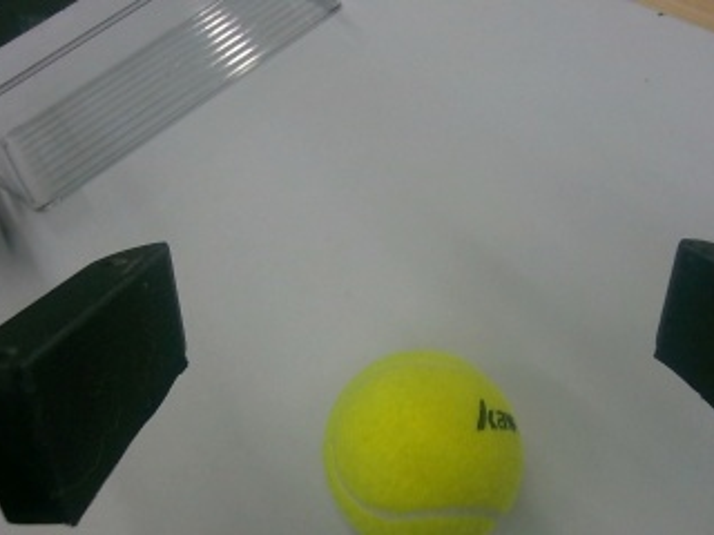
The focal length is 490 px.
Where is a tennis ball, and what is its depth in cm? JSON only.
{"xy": [422, 453], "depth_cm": 13.5}
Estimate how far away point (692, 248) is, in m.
0.078
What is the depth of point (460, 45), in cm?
31.0
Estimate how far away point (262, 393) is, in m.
0.222
